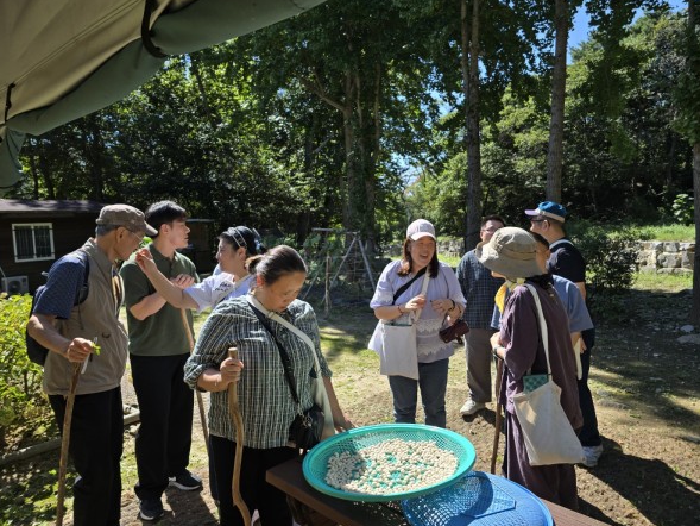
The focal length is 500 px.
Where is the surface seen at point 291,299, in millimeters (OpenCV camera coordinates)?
(-273, 170, 2364)

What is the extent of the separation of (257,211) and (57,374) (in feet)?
68.3

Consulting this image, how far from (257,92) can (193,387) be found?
16294mm

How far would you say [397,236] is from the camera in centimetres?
3974

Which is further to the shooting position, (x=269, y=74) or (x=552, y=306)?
(x=269, y=74)

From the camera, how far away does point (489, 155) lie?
2704 cm

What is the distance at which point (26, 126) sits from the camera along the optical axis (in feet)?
7.00

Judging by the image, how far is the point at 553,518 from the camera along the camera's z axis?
1.94 metres

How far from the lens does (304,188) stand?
23254 mm

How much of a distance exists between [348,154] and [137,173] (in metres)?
10.8

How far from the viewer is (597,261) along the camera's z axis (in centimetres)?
1023

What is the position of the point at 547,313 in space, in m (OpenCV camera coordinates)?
(1.05, 0.27, 2.69)

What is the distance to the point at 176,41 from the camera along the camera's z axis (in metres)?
1.45

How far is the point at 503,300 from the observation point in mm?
3201

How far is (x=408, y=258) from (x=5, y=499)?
358 centimetres

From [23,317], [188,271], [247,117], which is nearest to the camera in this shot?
[188,271]

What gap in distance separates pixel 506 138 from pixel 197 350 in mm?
28446

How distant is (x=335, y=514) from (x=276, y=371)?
68cm

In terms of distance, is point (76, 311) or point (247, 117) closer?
point (76, 311)

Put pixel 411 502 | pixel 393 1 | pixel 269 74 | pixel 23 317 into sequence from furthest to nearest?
1. pixel 269 74
2. pixel 393 1
3. pixel 23 317
4. pixel 411 502

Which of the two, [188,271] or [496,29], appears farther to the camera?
[496,29]

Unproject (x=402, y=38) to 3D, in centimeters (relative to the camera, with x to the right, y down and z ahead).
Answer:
(152, -651, 1468)

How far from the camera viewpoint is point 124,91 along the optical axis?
5.98 feet
